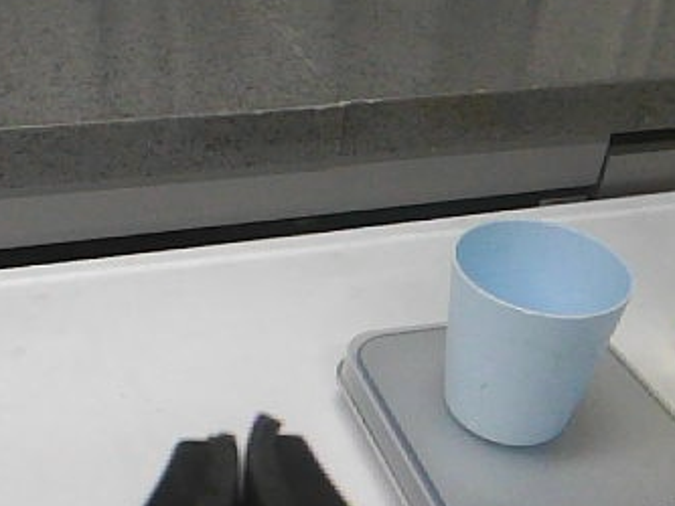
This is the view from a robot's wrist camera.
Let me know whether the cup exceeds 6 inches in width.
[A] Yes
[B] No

[B]

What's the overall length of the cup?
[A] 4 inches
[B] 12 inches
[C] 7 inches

[A]

